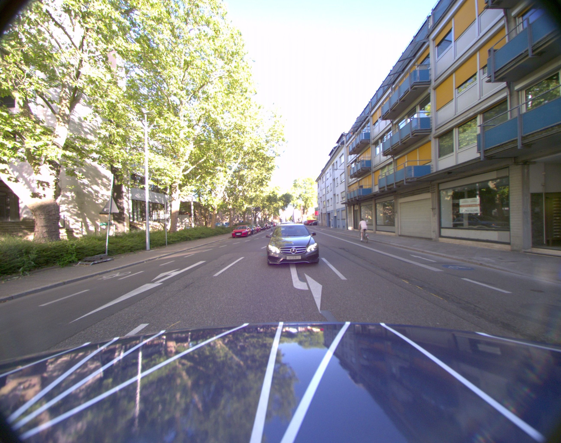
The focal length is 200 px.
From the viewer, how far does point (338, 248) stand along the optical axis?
1189 centimetres

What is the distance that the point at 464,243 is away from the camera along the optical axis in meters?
9.64

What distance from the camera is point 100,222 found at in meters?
17.7

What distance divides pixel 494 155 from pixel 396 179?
5.98 meters

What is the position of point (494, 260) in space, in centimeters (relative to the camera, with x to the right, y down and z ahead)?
(754, 131, 697)

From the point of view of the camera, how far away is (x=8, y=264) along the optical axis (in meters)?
6.27

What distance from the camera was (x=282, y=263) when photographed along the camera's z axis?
257 inches

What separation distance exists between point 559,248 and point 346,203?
19220mm

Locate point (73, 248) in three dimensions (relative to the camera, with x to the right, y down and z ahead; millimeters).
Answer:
(-8648, 1023, 8196)

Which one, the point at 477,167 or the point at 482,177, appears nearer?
the point at 477,167

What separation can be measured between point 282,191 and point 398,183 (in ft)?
167

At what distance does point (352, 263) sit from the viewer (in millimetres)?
7725

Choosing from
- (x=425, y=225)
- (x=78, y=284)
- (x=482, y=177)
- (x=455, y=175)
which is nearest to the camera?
(x=78, y=284)

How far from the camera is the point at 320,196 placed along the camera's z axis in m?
50.4

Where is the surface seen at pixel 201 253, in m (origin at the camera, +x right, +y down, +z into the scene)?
(-4.86, 1.79, 11.91)

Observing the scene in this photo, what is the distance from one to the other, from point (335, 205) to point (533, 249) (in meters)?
28.0

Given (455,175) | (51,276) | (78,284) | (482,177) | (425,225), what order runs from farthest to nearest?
(425,225) → (455,175) → (482,177) → (51,276) → (78,284)

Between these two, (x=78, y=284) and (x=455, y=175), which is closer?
(x=78, y=284)

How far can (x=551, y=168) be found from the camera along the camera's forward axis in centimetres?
735

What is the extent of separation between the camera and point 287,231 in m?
8.57

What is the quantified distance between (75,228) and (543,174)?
90.1ft

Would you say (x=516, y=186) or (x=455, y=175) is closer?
(x=516, y=186)

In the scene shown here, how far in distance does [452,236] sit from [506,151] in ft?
17.2
